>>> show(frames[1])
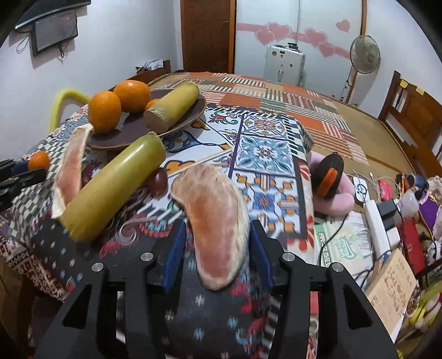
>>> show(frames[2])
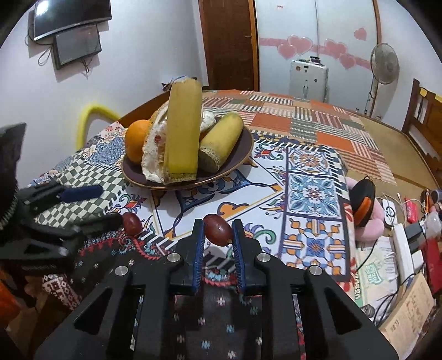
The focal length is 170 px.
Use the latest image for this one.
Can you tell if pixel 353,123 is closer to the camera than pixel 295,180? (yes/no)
No.

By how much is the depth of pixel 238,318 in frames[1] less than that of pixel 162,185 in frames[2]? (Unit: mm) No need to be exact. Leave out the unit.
93

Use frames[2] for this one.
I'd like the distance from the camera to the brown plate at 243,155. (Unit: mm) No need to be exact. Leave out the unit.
201

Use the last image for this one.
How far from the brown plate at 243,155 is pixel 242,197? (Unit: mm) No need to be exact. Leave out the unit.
50

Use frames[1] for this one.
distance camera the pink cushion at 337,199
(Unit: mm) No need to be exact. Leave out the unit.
313

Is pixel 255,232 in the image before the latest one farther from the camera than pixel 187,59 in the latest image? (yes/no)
No.

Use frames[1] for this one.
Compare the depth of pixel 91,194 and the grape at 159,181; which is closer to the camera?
pixel 91,194

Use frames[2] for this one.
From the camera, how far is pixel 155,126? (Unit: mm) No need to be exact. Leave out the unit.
168

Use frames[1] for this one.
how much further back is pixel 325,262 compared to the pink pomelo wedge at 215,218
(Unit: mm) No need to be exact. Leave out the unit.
142

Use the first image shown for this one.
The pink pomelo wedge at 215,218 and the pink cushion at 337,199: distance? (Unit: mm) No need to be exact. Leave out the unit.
342

